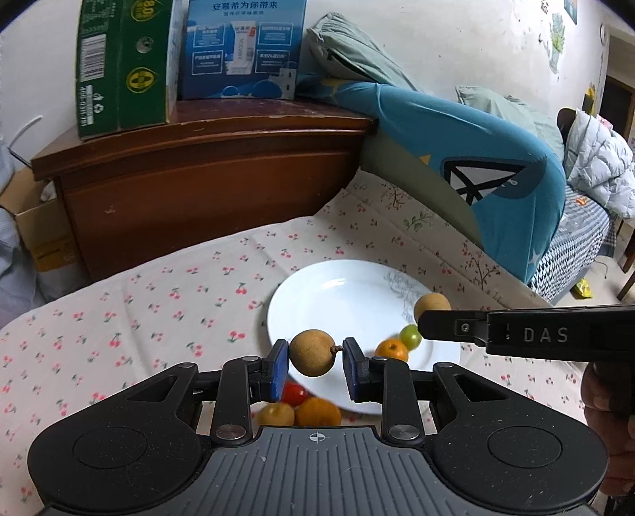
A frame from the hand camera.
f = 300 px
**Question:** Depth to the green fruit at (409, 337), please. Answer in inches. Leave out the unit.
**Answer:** 10.8

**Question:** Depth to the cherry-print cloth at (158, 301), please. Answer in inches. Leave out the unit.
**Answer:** 11.4

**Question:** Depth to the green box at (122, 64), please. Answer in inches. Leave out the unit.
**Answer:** 8.0

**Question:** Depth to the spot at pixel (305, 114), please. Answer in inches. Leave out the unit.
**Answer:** 14.2

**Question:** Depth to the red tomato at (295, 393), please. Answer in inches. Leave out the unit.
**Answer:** 8.6

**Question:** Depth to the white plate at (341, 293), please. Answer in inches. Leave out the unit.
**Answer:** 13.4

